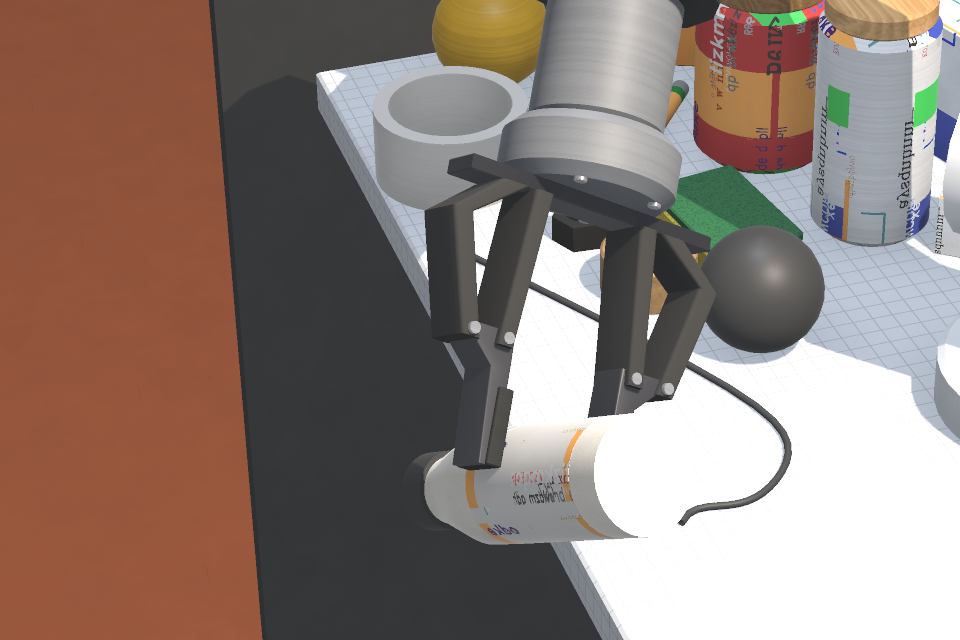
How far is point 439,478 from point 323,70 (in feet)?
3.95

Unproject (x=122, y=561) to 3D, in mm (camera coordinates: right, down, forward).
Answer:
(-342, 231, 2840)

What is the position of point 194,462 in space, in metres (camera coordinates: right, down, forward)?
(-0.285, 0.142, 2.968)

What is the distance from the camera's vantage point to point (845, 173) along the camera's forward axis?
1726 millimetres

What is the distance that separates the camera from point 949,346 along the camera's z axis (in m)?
1.61

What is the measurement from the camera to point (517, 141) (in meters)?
1.09

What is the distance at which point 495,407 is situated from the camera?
1064 millimetres

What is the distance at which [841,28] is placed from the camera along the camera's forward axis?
1.68 meters

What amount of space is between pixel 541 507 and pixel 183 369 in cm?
208.5

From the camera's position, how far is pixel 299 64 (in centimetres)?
226.5

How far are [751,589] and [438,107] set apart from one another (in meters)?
0.48

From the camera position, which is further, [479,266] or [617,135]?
[479,266]

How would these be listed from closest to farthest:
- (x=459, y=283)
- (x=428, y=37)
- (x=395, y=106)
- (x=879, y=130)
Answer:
(x=459, y=283) < (x=879, y=130) < (x=395, y=106) < (x=428, y=37)

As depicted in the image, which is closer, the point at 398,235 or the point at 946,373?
the point at 946,373

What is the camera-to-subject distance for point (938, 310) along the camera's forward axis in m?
1.70

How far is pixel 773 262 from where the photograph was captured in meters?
1.62

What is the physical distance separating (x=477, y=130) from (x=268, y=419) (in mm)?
635
